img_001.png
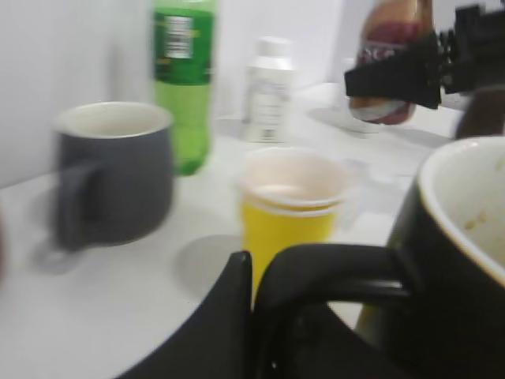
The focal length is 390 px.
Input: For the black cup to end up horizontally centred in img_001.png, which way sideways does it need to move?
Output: Right.
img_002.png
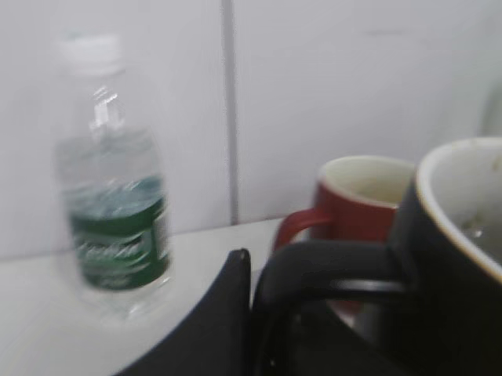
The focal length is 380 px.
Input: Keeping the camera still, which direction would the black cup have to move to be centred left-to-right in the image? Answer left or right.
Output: Left.
